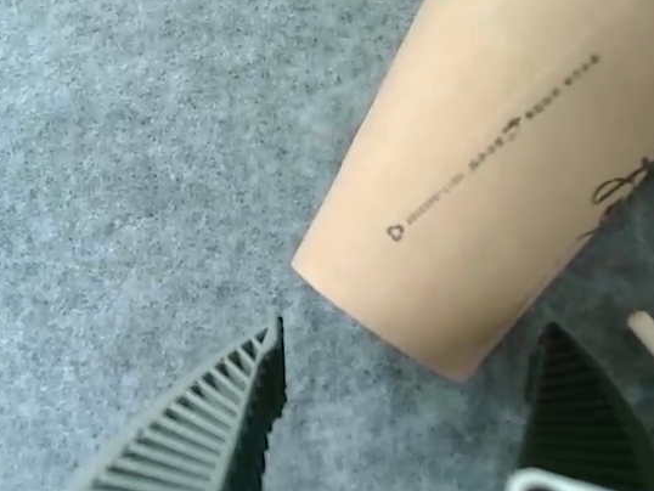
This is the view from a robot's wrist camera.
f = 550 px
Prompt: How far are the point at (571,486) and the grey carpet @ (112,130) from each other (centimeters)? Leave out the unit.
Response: 18.4

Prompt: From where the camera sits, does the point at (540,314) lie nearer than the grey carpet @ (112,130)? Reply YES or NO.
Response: YES

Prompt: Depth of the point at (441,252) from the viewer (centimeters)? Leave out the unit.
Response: 10.8

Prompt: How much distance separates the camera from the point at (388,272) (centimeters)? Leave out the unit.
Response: 11.1

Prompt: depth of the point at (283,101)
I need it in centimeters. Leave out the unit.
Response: 18.6

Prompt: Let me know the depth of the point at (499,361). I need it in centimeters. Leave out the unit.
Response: 14.9

